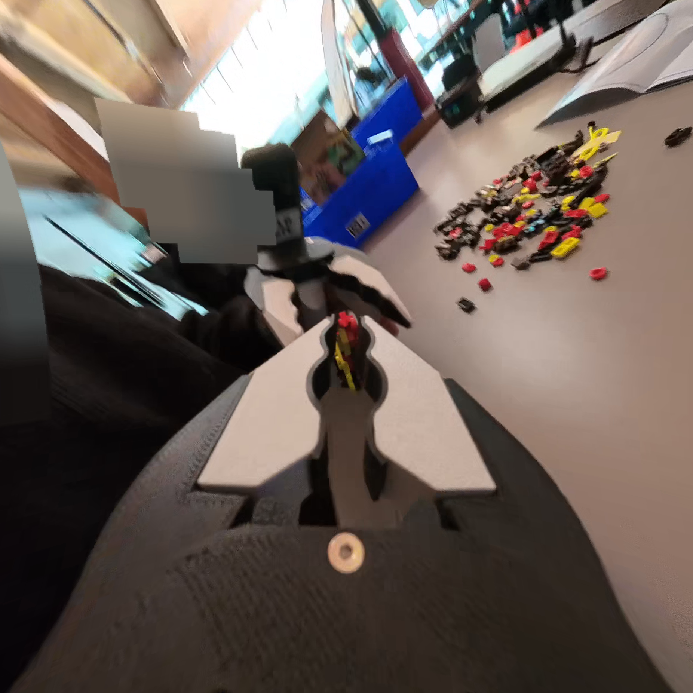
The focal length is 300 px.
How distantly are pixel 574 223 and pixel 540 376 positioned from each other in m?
0.134

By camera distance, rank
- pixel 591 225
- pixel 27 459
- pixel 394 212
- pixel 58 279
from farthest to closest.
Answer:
pixel 394 212 → pixel 58 279 → pixel 591 225 → pixel 27 459

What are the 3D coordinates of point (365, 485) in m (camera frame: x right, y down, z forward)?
(0.014, 0.101, 0.219)

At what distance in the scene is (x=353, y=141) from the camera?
1.982ft

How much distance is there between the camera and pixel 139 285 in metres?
0.900

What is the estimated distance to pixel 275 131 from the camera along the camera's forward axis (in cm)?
498.2

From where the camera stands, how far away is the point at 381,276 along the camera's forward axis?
9.16 inches

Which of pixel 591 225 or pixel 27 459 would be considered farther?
pixel 591 225

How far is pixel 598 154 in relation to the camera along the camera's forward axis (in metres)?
0.264

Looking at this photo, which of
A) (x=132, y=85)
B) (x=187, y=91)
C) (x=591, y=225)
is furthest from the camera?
(x=187, y=91)

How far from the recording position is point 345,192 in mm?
537

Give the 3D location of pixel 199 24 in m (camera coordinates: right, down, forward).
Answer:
(-2.155, -4.749, 4.436)

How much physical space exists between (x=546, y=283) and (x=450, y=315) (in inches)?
3.02

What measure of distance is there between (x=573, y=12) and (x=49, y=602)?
119.95 inches

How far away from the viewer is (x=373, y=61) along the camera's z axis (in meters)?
4.109

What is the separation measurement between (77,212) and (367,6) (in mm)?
4733

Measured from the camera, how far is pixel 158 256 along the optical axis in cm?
148.3

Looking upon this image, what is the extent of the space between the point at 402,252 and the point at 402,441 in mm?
399

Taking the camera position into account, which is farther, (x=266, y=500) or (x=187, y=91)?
(x=187, y=91)

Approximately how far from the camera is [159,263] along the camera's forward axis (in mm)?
1197

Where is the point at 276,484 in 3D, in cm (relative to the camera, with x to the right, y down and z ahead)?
(-1.5, 3.0, 6.5)

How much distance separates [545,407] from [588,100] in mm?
382
